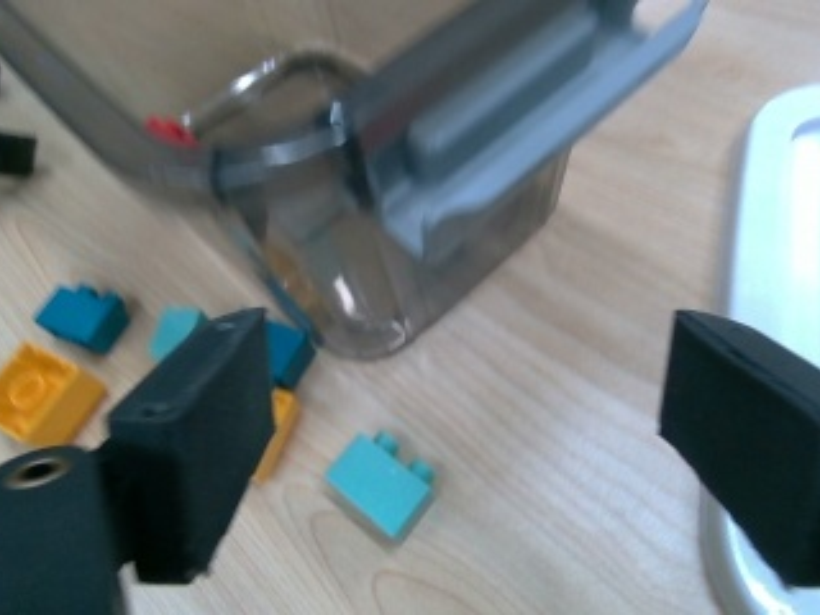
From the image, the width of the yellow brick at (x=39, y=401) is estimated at 0.04 m.
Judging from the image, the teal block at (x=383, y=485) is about 0.03 m long.
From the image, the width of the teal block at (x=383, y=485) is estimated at 0.02 m.
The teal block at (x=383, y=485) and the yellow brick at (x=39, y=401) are 0.14 m apart.
